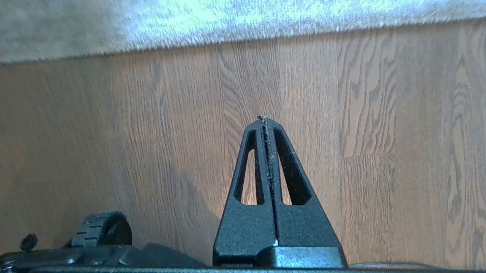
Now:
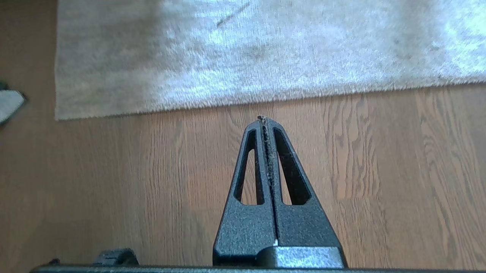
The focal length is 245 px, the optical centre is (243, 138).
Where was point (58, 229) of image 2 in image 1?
[36, 190]
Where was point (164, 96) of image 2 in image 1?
[133, 31]
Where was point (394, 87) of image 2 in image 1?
[435, 18]
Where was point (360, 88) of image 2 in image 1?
[391, 19]
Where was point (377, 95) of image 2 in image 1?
[411, 29]
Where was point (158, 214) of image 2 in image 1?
[145, 173]
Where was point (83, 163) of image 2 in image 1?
[47, 117]
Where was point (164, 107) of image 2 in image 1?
[135, 46]
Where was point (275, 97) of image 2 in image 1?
[280, 32]
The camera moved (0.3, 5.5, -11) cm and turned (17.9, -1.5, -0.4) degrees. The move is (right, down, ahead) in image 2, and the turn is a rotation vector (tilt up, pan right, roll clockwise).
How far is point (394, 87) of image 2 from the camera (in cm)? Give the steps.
Same point in image 1: (435, 18)
Lens distortion: small
With the camera's turn undone = (435, 18) rotated by (-17.9, 1.5, 0.4) degrees = (427, 103)
Parallax in x = 427 - 394 = 33 px
Pixels from centre = 427 - 243 = 184 px
Depth = (focal length * move right - pixels from centre * move ahead) / parallax = (245 * 0.3 - 184 * (-11)) / 33 = (73.5 - (-2024)) / 33 = 2097.5 / 33 = 63.6 cm
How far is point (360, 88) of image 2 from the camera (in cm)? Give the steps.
Same point in image 1: (391, 19)
Lens distortion: small
With the camera's turn undone = (391, 19) rotated by (-17.9, 1.5, 0.4) degrees = (386, 103)
Parallax in x = 386 - 360 = 26 px
Pixels from centre = 386 - 243 = 143 px
Depth = (focal length * move right - pixels from centre * move ahead) / parallax = (245 * 0.3 - 143 * (-11)) / 26 = (73.5 - (-1573)) / 26 = 1646.5 / 26 = 63.3 cm
